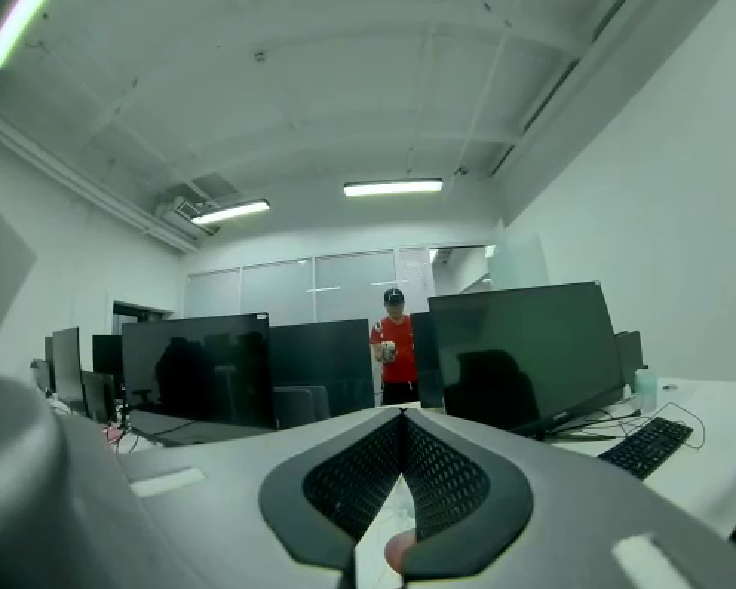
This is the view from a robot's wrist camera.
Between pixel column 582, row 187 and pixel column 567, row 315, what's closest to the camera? pixel column 567, row 315
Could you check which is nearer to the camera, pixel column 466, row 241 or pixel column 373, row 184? pixel column 373, row 184
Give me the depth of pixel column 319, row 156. about 2.89 metres
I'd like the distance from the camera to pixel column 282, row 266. about 3.21 metres
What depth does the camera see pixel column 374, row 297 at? about 2.97 metres
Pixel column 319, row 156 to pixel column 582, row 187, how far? about 3.13 metres
